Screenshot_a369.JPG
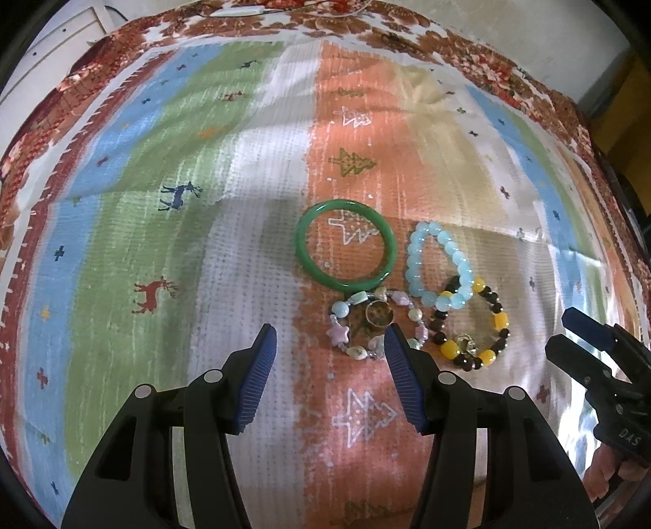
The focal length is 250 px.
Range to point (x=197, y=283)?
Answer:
146 mm.
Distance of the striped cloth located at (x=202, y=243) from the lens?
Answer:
156 mm.
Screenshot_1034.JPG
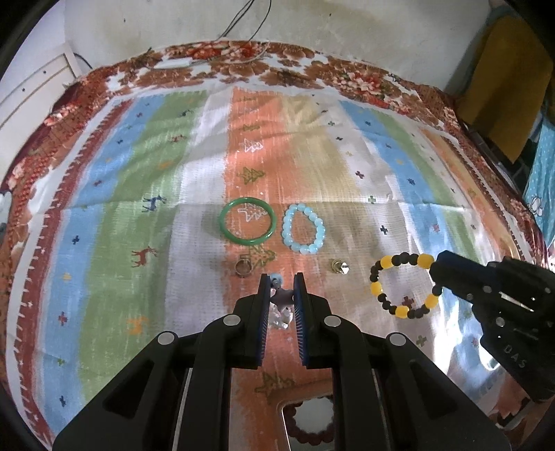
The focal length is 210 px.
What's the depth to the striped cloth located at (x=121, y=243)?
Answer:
217 mm.
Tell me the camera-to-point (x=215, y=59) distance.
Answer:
569 mm.
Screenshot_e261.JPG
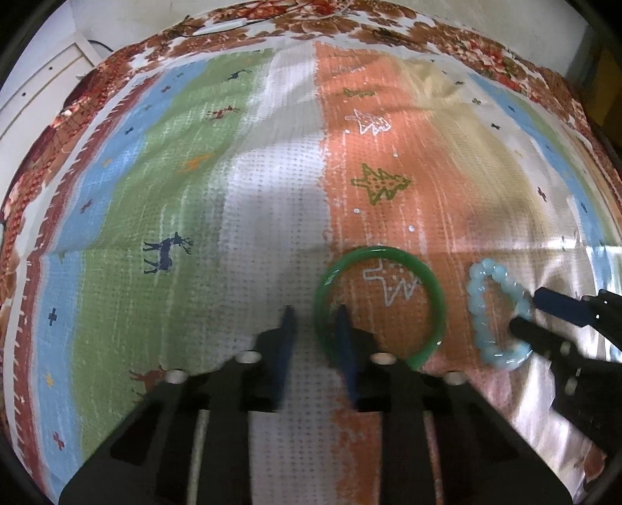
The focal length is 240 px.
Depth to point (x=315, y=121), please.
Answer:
185 mm.
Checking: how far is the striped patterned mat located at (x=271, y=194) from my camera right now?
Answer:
149 mm.
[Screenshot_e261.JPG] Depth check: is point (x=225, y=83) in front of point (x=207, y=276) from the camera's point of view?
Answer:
No.
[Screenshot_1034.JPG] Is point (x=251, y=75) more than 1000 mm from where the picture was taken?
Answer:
No.
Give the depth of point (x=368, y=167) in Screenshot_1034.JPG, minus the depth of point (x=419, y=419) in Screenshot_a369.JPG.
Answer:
312 mm.
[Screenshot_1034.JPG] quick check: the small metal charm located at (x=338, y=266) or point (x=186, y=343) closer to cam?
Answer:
Point (x=186, y=343).
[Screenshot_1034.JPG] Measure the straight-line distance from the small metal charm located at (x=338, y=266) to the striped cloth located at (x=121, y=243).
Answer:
281 mm.
